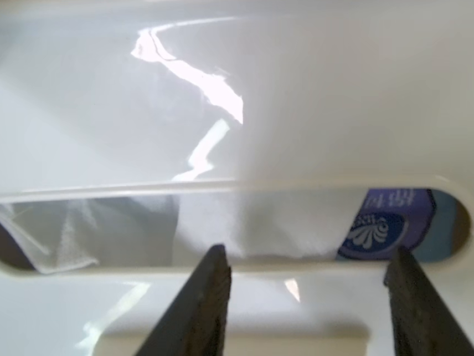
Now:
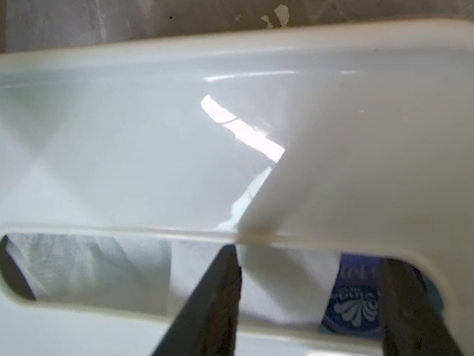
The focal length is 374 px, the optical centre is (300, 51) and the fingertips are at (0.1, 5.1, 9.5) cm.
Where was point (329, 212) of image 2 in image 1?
[341, 148]
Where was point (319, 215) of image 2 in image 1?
[331, 152]
